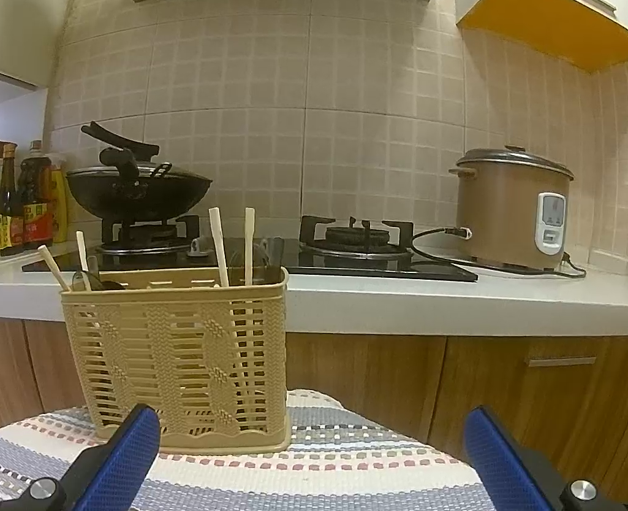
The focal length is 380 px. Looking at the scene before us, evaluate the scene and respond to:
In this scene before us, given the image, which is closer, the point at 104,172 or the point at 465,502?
the point at 465,502

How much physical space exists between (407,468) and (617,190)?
1.165m

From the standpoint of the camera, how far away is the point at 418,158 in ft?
3.267

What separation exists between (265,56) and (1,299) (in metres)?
0.870

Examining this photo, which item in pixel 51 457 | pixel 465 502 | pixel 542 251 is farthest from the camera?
pixel 542 251

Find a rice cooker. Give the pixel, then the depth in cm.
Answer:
(513,209), 67.8 cm

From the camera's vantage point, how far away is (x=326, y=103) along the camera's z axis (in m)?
0.969

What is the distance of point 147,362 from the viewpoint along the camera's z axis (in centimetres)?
26.3

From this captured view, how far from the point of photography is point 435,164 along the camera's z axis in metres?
0.998

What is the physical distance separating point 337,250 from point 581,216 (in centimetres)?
92.9

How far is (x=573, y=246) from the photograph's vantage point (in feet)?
3.402

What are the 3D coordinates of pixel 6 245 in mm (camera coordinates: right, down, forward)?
(-725, -54, 676)

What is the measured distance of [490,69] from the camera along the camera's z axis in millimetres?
960

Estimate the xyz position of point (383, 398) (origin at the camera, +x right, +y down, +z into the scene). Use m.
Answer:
(0.092, 0.186, 0.465)

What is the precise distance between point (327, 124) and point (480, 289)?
673mm

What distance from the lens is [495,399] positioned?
0.471 meters

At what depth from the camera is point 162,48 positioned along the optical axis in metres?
0.925

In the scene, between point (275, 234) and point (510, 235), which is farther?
point (275, 234)
